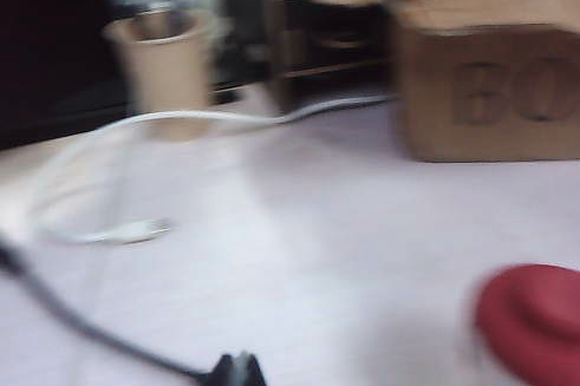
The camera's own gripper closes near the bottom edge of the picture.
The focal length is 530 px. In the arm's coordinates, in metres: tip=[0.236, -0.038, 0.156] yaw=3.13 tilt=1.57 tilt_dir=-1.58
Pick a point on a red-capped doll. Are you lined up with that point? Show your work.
Red-capped doll: pixel (561, 347)
Spot straight below the gripper: below the image
Gap right in the image: about 0.094 m
Gap up in the image: about 0.063 m
Image right, in the arm's axes = (cos(yaw), sin(yaw)) = (cos(3.13), sin(3.13)) = (-1.000, 0.012)
Image up, in the arm's axes = (-sin(yaw), cos(yaw)) = (-0.012, -1.000)
Move = gap right * image right + gap up * image up = 0.094 * (-1.000, 0.012) + 0.063 * (-0.012, -1.000) = (-0.095, -0.062) m
New position = tip + move = (0.236, -0.038) + (-0.095, -0.062) = (0.141, -0.100) m
Length of the move = sqrt((-0.095)^2 + (-0.062)^2) = 0.113 m
Lined up (within 0.02 m)? 0.113 >= 0.02, so no
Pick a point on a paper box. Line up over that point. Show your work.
Paper box: pixel (532, 86)
Spot straight below the gripper: below the image
Gap right in the image: about 0.165 m
Gap up in the image: about 0.279 m
Image right, in the arm's axes = (cos(yaw), sin(yaw)) = (cos(3.13), sin(3.13)) = (-1.000, 0.012)
Image up, in the arm's axes = (-sin(yaw), cos(yaw)) = (-0.012, -1.000)
Move = gap right * image right + gap up * image up = 0.165 * (-1.000, 0.012) + 0.279 * (-0.012, -1.000) = (-0.168, -0.277) m
New position = tip + move = (0.236, -0.038) + (-0.168, -0.277) = (0.068, -0.315) m
Length of the move = sqrt((-0.168)^2 + (-0.277)^2) = 0.324 m
Lined up before moving (within 0.02 m)? 0.324 >= 0.02, so no
